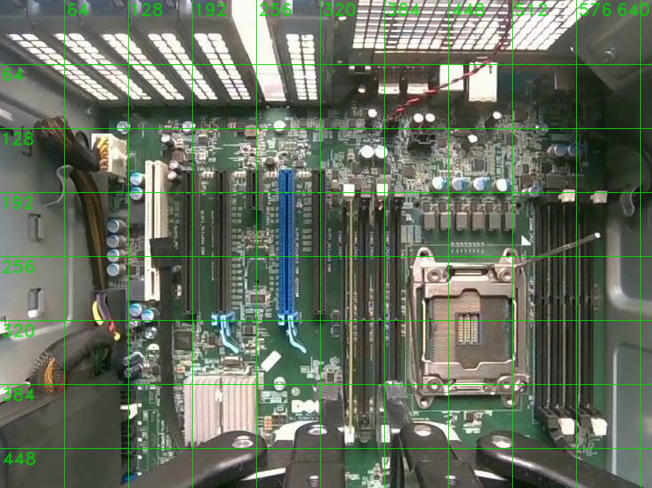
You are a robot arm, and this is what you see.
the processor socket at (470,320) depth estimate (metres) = 0.291
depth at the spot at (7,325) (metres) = 0.215
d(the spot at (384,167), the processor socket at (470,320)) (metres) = 0.115
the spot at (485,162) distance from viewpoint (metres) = 0.296
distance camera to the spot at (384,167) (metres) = 0.296
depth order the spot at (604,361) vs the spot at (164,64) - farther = spot at (604,361)
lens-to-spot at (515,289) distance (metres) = 0.289
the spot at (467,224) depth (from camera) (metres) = 0.293
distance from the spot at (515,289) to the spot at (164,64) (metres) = 0.246
